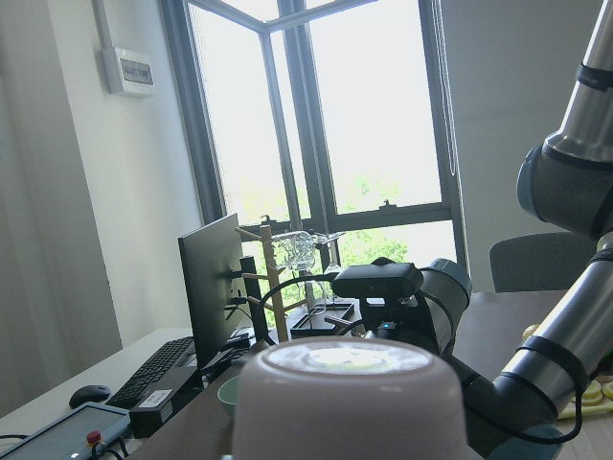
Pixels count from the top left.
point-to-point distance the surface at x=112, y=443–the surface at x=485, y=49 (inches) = 88
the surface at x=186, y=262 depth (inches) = 41
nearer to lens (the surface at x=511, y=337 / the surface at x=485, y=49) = surface at x=511, y=337
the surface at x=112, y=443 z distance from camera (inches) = 40
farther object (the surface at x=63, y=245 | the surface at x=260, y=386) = surface at x=63, y=245
